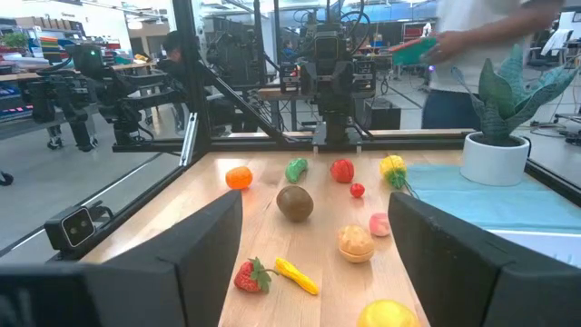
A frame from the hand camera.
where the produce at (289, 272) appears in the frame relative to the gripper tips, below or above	Below.
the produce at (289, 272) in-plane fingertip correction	Left: 0.011 m, down: 0.186 m.
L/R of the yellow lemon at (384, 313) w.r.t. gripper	Right.
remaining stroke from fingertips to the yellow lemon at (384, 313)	0.086 m.
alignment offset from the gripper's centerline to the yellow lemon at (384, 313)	Right: 0.067 m, down: 0.146 m.
